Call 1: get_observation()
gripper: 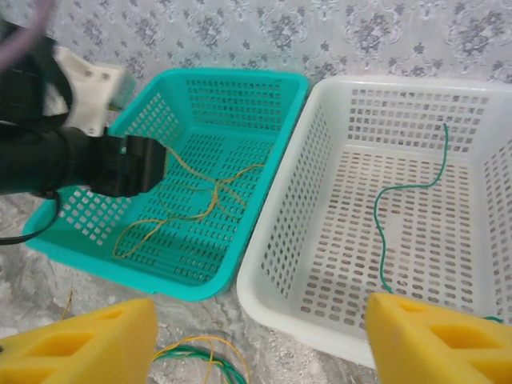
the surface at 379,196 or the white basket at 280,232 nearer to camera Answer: white basket at 280,232
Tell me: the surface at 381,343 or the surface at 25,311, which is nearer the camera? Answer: surface at 381,343
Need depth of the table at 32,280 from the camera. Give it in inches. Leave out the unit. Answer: 17.2
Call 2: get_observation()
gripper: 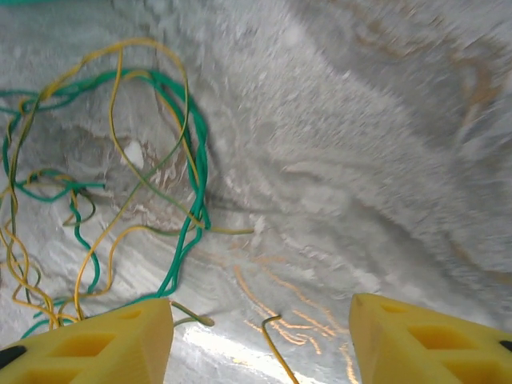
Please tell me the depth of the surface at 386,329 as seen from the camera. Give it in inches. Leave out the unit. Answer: 2.7
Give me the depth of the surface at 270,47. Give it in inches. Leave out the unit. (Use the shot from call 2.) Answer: 7.0
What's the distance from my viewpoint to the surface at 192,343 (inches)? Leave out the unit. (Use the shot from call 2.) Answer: 7.0
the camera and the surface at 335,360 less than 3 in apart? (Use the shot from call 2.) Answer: No.
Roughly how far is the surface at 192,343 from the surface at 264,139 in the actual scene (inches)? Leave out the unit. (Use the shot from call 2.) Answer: 4.9
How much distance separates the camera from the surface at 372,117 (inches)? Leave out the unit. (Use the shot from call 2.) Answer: 5.9
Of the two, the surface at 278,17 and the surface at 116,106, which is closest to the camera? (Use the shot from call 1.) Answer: surface at 116,106
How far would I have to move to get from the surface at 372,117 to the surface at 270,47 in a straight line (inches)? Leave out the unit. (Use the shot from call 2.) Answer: 2.8
